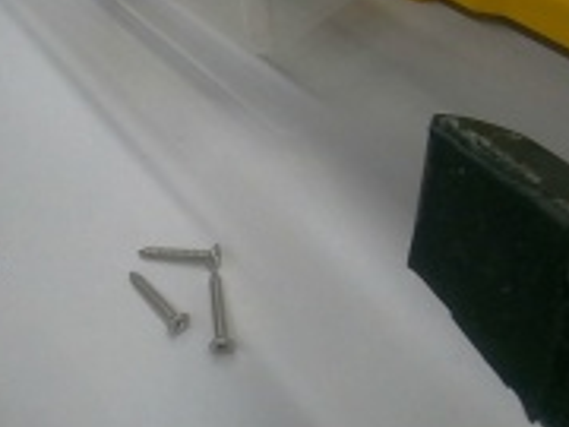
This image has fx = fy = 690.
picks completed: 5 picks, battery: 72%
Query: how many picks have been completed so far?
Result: 5 picks
Query: Length of the straight line joining the screws at pixel (219, 308) and the point at (17, 400) (centimetres)?
Result: 5.9 centimeters
Query: Need depth of the screws at pixel (219, 308) from the camera. In centimetres, please.
Result: 18.6 centimeters
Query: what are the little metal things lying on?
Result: a white surface
Query: How far does the camera sit from the point at (510, 77) (centimetres)?
Result: 23.0 centimeters
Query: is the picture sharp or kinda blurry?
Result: it's fairly soft and blurry, with dull lighting.
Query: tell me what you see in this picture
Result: three small silver screws lie on a white surface, with a dark gripper finger on the right and something yellow in the top right corner.
